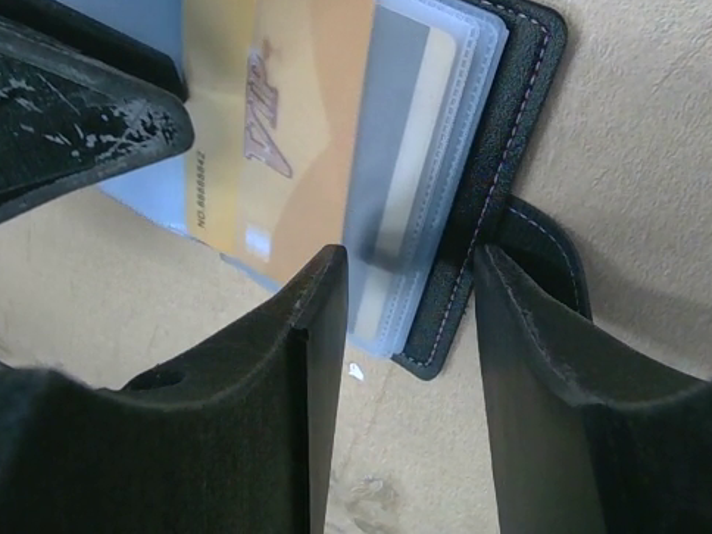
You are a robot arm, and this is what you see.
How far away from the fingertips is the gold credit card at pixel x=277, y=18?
0.065 meters.

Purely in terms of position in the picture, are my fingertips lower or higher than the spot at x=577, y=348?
Higher.

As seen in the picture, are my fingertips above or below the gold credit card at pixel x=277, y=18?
Below.

